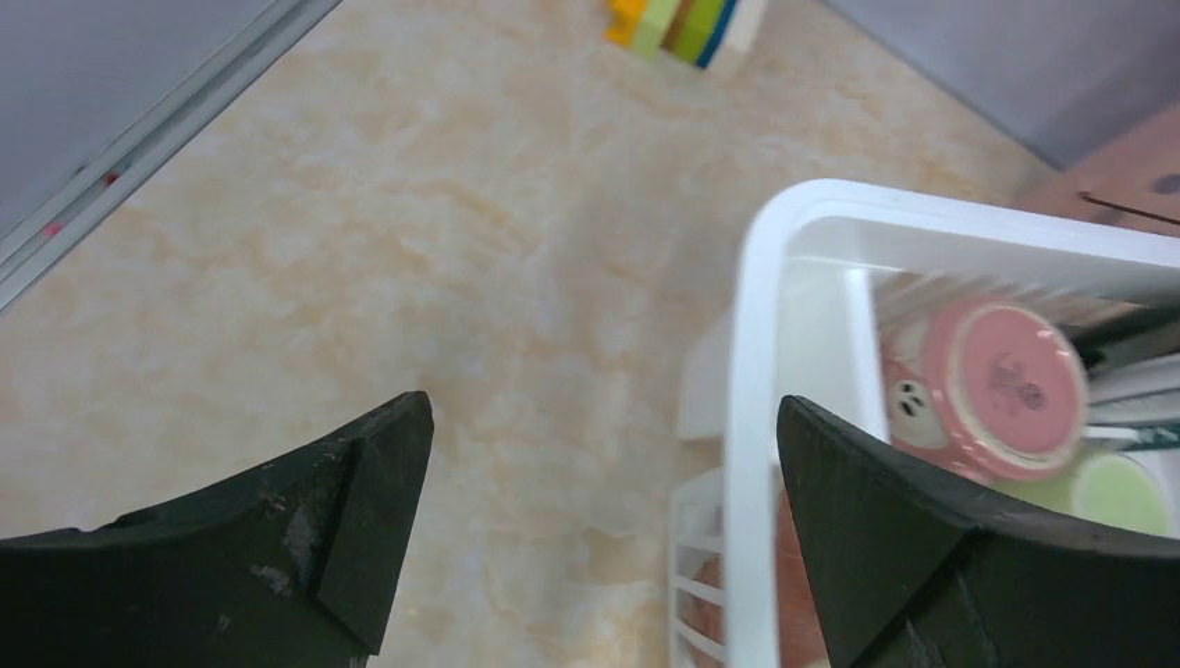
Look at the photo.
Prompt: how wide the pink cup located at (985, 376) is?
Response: 9 cm.

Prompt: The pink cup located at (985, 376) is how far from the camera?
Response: 27 cm.

